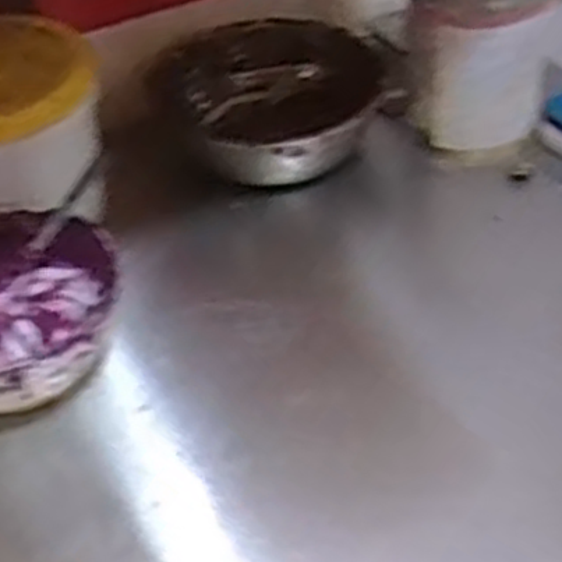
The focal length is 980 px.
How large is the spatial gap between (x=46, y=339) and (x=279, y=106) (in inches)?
15.59

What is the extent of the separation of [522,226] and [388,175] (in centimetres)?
14.4

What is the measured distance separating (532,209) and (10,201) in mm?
473

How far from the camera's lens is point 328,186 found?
98.3 cm

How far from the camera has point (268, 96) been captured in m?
1.04

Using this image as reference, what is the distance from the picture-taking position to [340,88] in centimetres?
102.3

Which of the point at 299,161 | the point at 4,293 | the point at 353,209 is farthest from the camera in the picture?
the point at 353,209

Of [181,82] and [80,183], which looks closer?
[80,183]

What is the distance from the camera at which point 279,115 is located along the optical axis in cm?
105.0

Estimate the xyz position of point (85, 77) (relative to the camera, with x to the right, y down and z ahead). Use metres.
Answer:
(-0.155, -0.162, 0.794)

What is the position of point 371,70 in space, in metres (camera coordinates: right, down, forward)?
(0.093, -0.216, 1.008)

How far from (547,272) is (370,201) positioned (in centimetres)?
18.9

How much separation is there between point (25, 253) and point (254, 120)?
344 mm

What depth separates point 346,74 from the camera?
101.2 cm

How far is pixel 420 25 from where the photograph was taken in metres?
0.94

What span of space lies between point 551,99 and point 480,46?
0.13m

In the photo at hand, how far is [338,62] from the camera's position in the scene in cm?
101.0

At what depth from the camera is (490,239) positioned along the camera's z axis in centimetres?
95.5

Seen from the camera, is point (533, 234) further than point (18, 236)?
Yes

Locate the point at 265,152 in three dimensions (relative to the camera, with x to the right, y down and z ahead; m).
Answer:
(-0.013, -0.116, 0.888)

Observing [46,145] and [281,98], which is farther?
[281,98]

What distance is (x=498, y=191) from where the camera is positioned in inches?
37.10

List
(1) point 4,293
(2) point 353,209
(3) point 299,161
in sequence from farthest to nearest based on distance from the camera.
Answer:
(2) point 353,209, (3) point 299,161, (1) point 4,293
